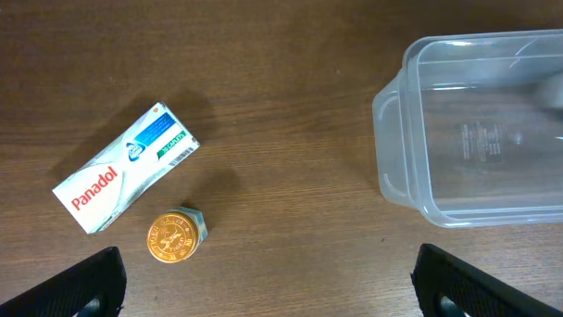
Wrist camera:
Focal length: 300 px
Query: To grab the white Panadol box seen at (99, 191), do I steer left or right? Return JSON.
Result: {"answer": "left"}
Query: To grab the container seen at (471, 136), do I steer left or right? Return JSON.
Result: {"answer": "right"}
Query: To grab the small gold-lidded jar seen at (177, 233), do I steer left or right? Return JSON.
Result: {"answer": "left"}
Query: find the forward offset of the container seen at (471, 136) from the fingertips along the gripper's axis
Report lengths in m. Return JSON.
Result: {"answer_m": 0.213}
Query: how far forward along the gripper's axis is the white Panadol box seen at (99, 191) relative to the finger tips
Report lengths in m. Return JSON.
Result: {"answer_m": 0.144}
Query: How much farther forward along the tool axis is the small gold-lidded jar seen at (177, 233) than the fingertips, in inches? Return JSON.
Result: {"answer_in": 4.4}
